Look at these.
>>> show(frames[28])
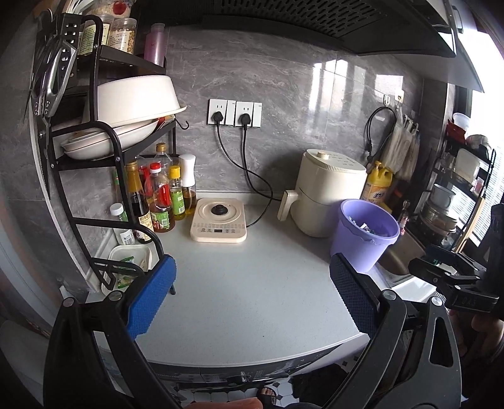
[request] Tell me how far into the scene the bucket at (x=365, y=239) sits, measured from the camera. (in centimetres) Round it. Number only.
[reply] 40
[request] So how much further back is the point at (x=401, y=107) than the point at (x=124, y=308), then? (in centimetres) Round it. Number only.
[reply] 55
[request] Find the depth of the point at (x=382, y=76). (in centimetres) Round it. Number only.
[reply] 56
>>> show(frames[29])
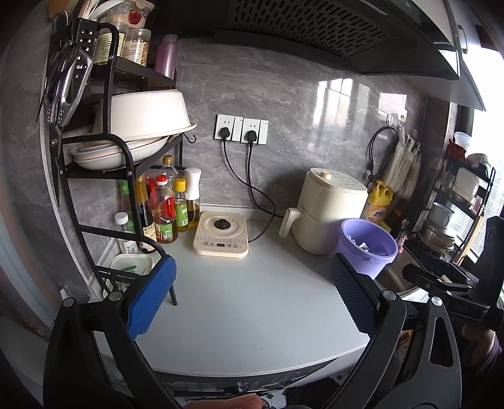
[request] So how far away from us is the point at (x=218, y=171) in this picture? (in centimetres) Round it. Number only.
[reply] 68
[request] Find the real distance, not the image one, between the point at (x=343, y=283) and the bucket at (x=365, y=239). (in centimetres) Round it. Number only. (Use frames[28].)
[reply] 38
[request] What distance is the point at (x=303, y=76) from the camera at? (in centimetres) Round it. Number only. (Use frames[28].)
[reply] 55
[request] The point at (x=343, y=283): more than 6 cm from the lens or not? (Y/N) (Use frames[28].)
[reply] Y
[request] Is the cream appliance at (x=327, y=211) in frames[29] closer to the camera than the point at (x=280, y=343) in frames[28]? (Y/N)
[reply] N
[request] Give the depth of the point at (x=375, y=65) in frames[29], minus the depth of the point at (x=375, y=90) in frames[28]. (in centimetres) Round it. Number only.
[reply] -19
